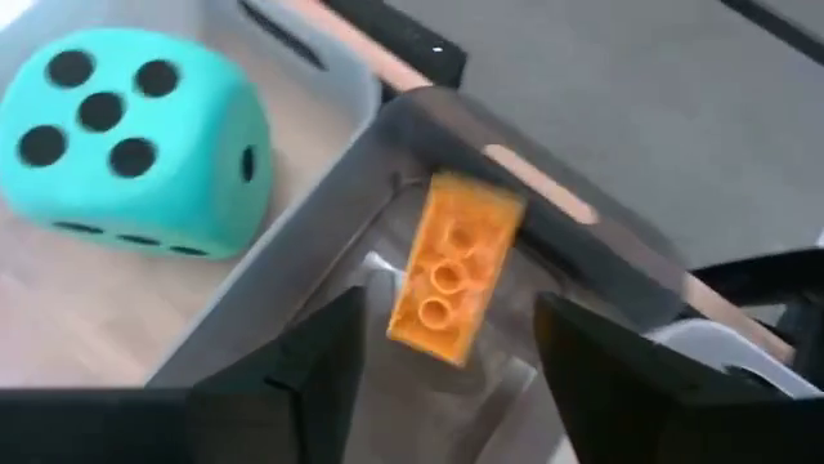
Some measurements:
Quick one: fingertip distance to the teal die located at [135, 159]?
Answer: 127 mm
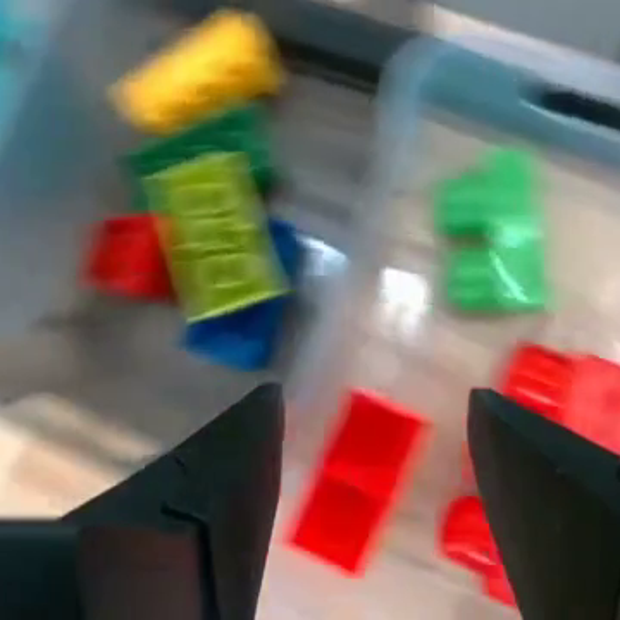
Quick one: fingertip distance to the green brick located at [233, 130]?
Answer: 173 mm
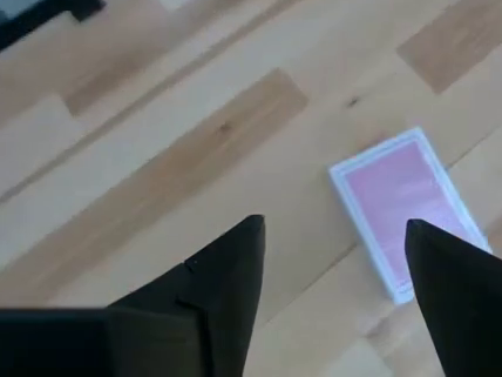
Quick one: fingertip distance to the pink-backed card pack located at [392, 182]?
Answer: 161 mm
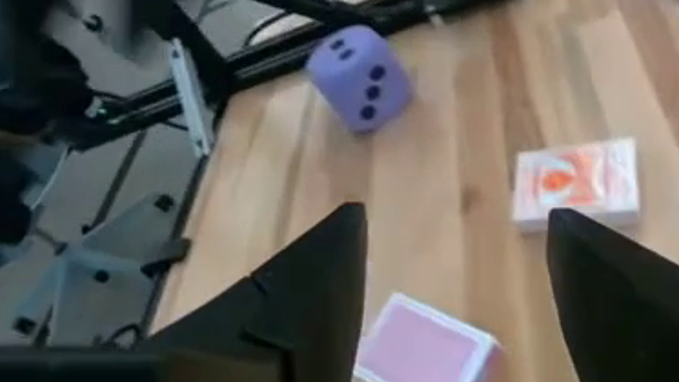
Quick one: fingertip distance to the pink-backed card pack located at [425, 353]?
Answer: 323 mm
